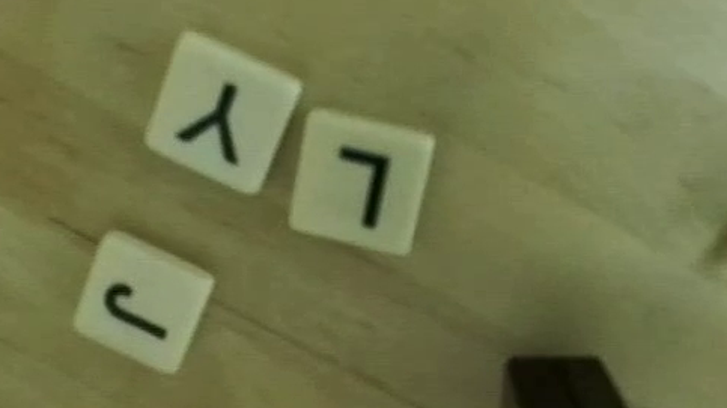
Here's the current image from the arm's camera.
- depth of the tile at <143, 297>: 6.9 inches
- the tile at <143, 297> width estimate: 0.7 inches
